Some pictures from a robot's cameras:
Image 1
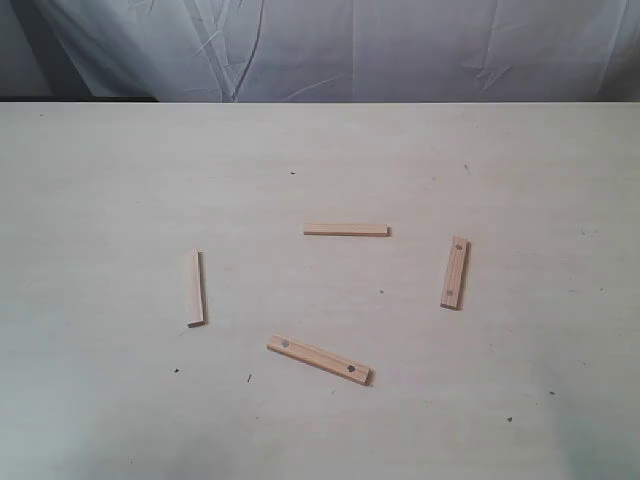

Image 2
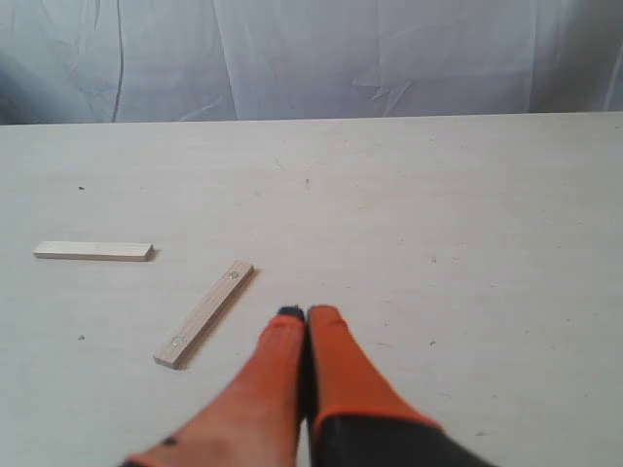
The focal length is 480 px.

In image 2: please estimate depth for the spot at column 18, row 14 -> 76.5 cm
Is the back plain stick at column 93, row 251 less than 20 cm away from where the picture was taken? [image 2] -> no
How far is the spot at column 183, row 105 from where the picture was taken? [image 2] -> 81.8 cm
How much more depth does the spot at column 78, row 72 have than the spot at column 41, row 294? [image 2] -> 40.0 cm
